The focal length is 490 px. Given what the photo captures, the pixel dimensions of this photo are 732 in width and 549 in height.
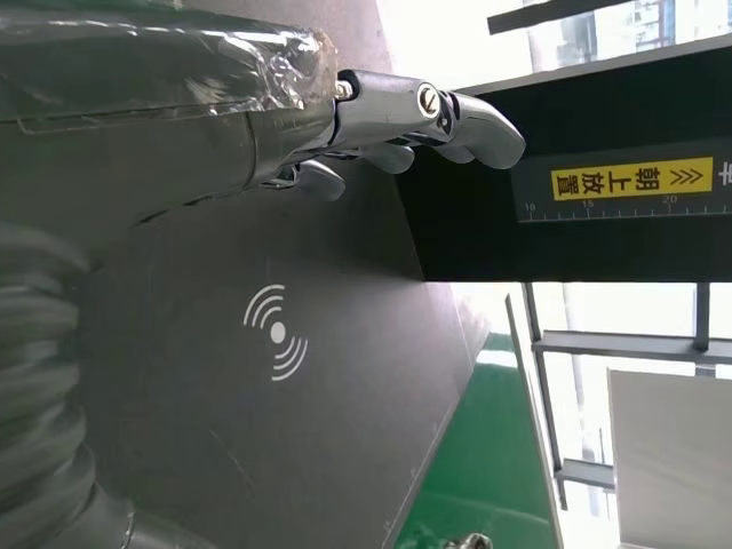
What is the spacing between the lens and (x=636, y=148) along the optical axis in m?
0.28

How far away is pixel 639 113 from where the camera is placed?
0.27 metres

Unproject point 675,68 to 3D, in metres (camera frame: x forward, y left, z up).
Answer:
(0.256, -0.168, 0.112)

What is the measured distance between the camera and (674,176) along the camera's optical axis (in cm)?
28.1

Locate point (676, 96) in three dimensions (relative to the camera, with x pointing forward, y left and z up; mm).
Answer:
(262, -173, 99)

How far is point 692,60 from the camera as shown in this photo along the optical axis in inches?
9.86

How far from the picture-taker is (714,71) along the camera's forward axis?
24.8 centimetres

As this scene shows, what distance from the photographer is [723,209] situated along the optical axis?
277 mm

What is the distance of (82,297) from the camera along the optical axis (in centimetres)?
18.4

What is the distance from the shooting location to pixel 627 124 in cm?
28.0

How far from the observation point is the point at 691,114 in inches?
10.33

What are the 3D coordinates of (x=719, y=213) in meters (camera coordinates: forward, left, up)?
(0.279, -0.211, 0.037)
